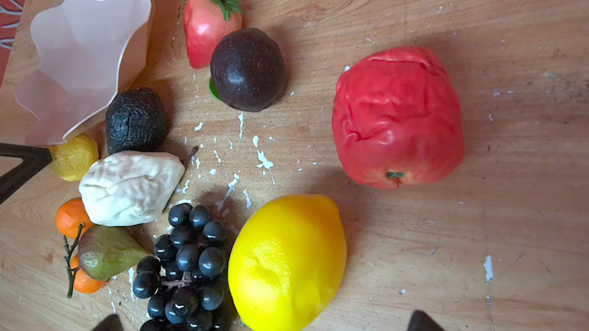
<question>Suppose someone insists the large lemon at 290,250 is not closer to the camera than the smooth yellow lemon at 73,155. Are they wrong or right?</question>
<answer>wrong</answer>
<question>In a NumPy image array indexed as img[row, col] with row 0 at the top, is the row index of the large lemon at 290,250 larger than that of the red wrinkled fruit at 395,109?</question>
<answer>yes</answer>
<question>Would the red wrinkled fruit at 395,109 have to move leftward in the picture to reach its centre?</question>
<answer>yes</answer>
<question>If the wrist camera were aimed at the red wrinkled fruit at 395,109, which way should it pan to aim at the smooth yellow lemon at 73,155, left or right?</question>
<answer>left</answer>
<question>If you cropped rows off the top of the photo one at a time, which of the large lemon at 290,250 or the smooth yellow lemon at 73,155 would disappear first?</question>
<answer>the smooth yellow lemon</answer>
<question>To get the smooth yellow lemon at 73,155 more centred, should the arm rotate the camera a bit right?</question>
<answer>no</answer>
